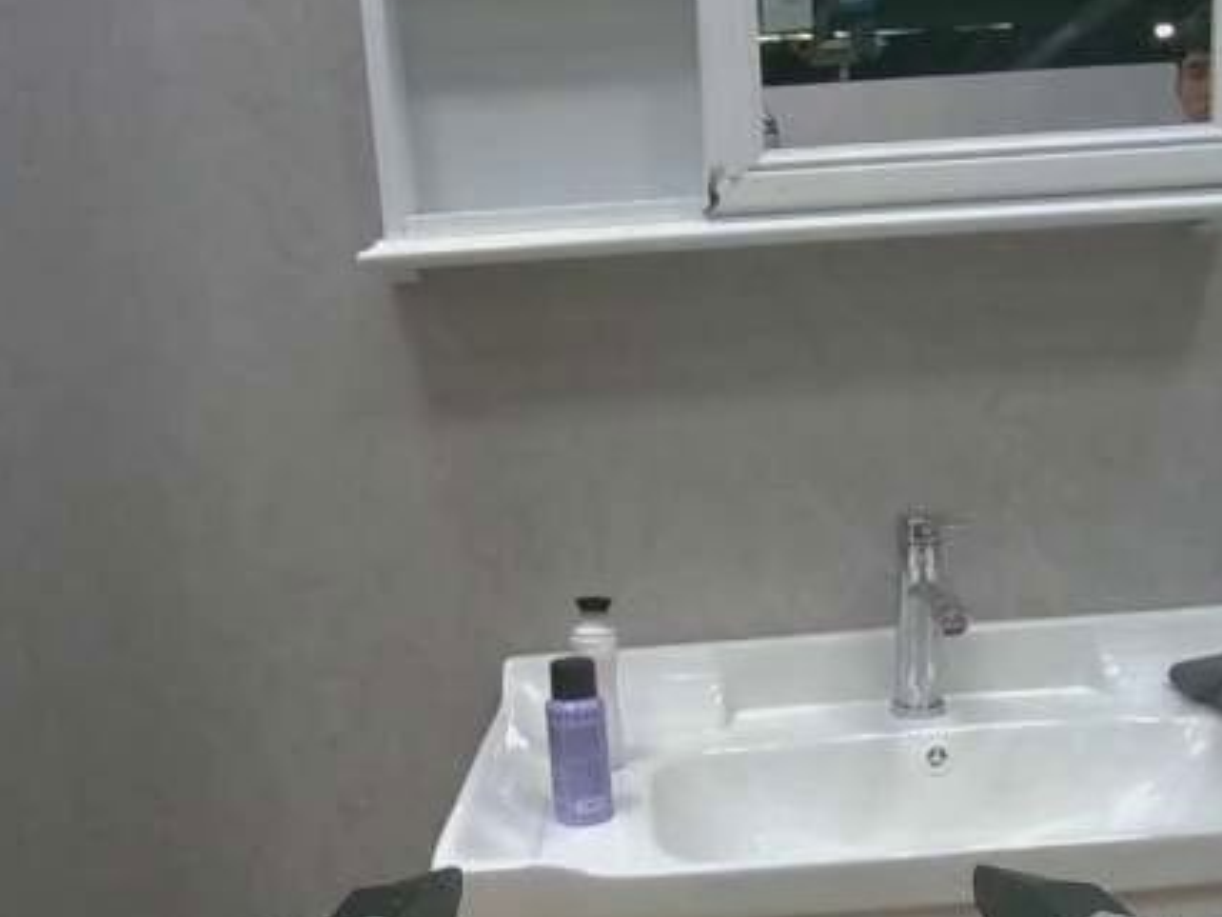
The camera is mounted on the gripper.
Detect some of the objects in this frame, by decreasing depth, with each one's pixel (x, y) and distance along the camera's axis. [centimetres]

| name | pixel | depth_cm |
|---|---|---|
| silver faucet | [929, 612] | 99.5 |
| white bottle | [595, 638] | 89.9 |
| purple bottle | [575, 712] | 79.1 |

